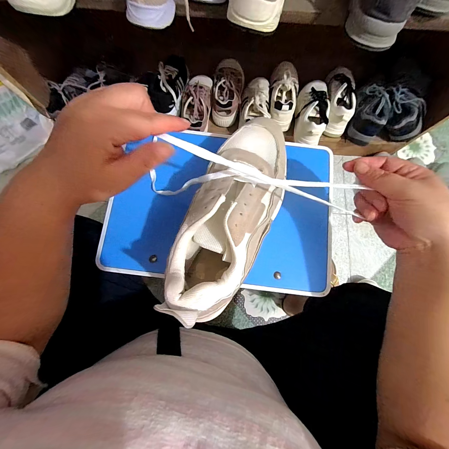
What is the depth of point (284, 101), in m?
0.629
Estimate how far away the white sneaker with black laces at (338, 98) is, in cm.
68.6
